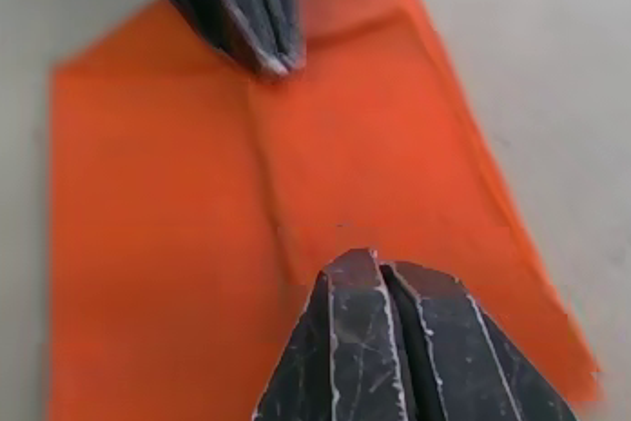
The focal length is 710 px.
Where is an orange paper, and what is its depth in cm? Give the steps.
Location: (209, 187)
Endpoints: (53, 324), (474, 124)
Apparent span = sqrt((474 - 53)**2 + (324 - 124)**2) = 466 px
Physical span ~ 7.7 cm
Distance from the camera = focal length * physical span / apparent span = 710 * 7.7 / 466 = 11.7 cm
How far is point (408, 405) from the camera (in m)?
0.064
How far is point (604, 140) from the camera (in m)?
0.124
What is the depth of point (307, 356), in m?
0.071
